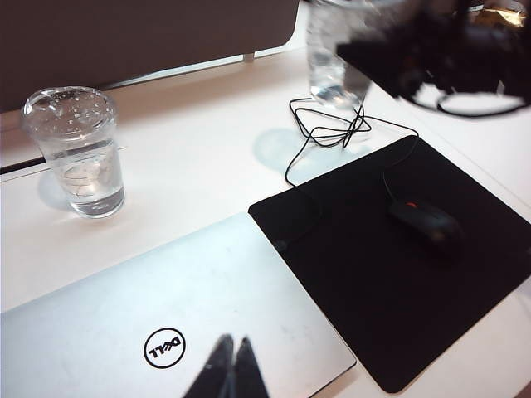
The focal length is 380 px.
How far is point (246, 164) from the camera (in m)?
0.591
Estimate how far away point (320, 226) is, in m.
0.521
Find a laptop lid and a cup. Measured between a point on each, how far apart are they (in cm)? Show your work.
Laptop lid: at (100, 314), depth ≈ 39.5 cm
Cup: at (328, 50), depth ≈ 38.9 cm
Offset in the image plane ≈ 36.3 cm
Depth offset = 39.5 − 38.9 = 0.6 cm
Distance = √(offset in the image plane² + depth offset²) = √(36.3² + 0.6²) = 36.3 cm
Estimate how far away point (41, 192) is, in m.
0.511
